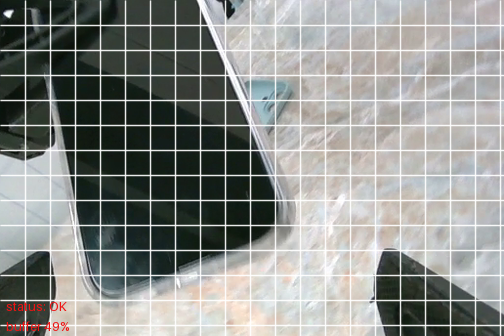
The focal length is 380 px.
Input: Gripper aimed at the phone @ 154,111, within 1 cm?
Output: nope
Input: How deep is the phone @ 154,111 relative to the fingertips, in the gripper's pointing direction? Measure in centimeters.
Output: 5.3 cm in the pointing direction.
